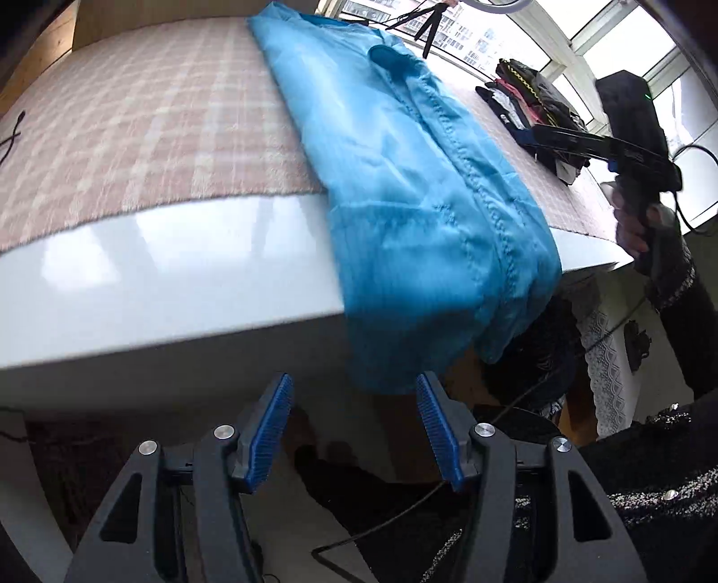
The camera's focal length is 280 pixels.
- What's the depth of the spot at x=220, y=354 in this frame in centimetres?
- 14 cm.
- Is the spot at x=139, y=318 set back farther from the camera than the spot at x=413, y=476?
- No.
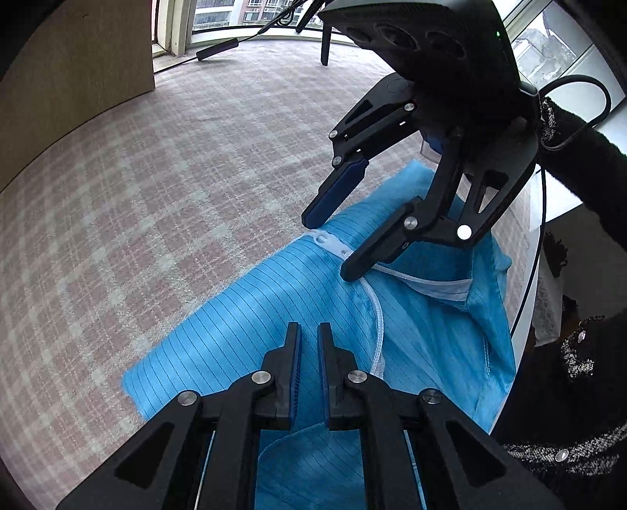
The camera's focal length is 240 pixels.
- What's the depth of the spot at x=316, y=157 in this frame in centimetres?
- 23 cm.
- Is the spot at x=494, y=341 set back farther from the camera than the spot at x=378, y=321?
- Yes.
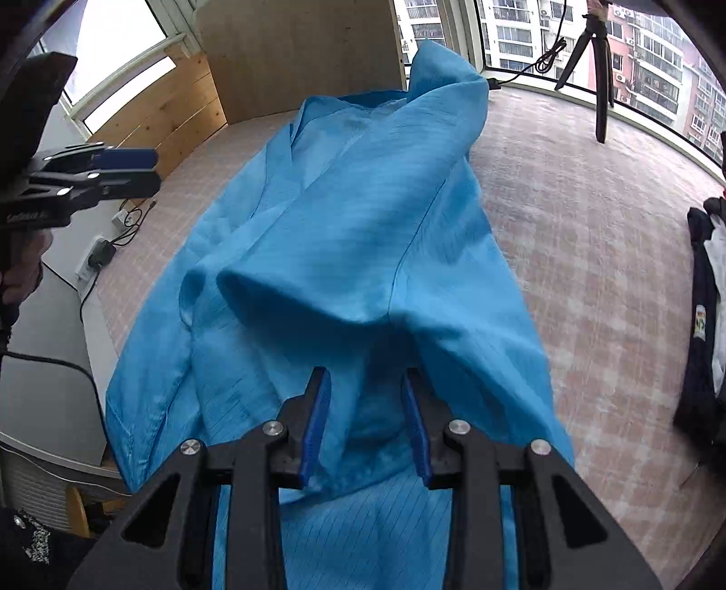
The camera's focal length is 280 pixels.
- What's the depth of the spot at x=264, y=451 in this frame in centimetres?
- 7 cm.
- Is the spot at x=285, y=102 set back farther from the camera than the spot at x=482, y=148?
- Yes.
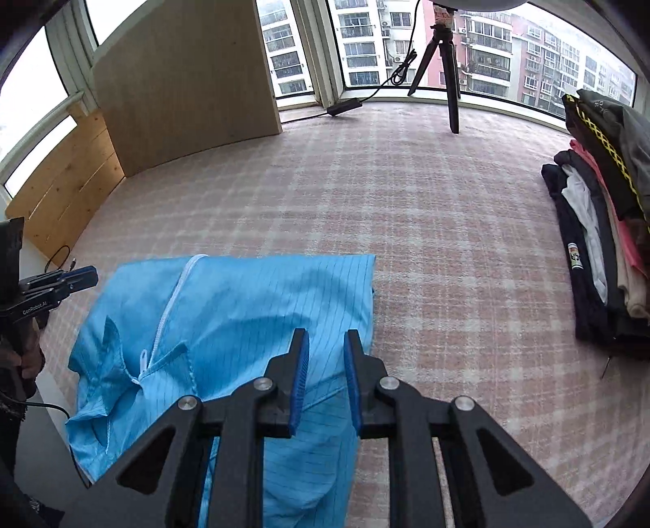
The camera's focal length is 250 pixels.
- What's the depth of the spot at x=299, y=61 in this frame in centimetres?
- 39 cm.
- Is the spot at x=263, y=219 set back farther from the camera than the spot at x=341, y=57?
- No.
